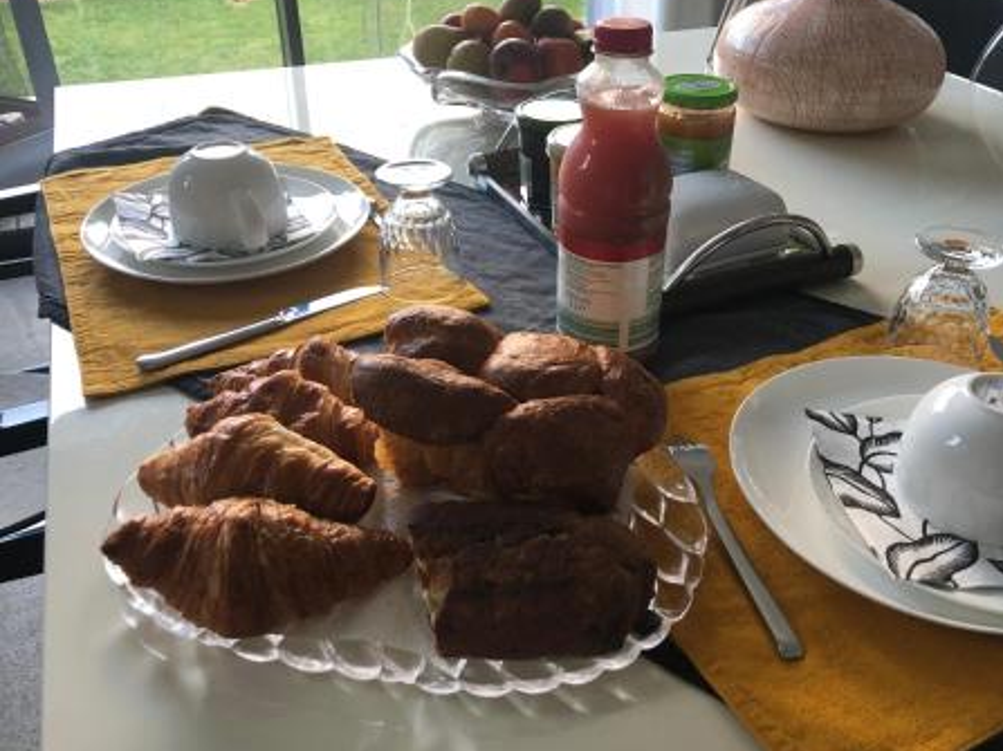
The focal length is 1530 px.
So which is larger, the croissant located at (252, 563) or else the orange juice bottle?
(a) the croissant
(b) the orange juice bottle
(b)
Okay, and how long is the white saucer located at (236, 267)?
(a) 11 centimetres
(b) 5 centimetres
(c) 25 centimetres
(c)
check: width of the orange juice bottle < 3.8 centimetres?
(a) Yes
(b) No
(b)
